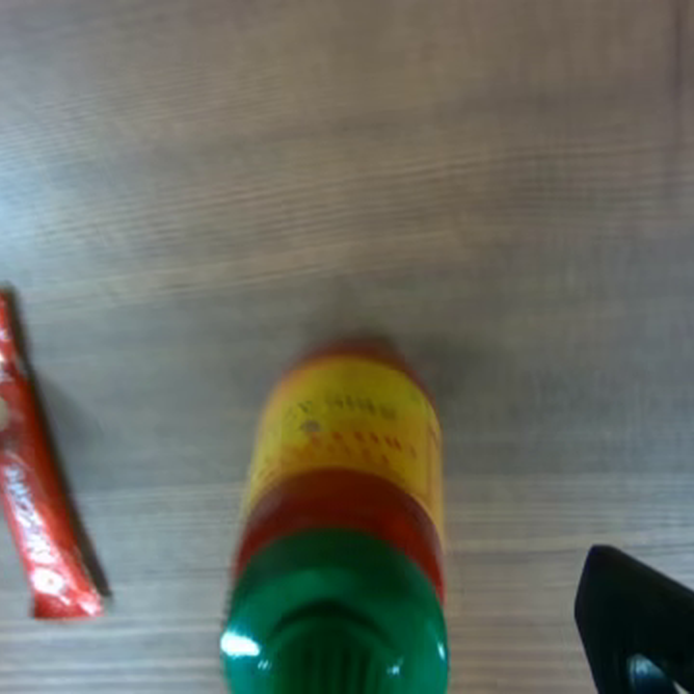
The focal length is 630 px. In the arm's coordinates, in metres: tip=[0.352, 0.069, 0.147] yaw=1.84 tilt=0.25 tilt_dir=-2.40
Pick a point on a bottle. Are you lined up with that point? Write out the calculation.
Bottle: pixel (344, 506)
Going straight down, the gripper lands at: (292, 492)
Offset right in the image ≈ 0.011 m
Offset up in the image ≈ -0.002 m
Image right, in the arm's axes = (cos(yaw), sin(yaw)) = (cos(1.84), sin(1.84)) = (-0.266, 0.964)
Image up, in the arm's axes = (-sin(yaw), cos(yaw)) = (-0.964, -0.266)
Move = offset right × image right + offset up × image up = 0.011 × (-0.266, 0.964) + (-0.002) × (-0.964, -0.266) = (-0.001, 0.011) m
New position = tip + move = (0.352, 0.069) + (-0.001, 0.011) = (0.351, 0.080) m
Distance to move = √((-0.001)² + 0.011²) = 0.011 m
Lined up (within 0.02 m)? 0.011 < 0.02, so yes
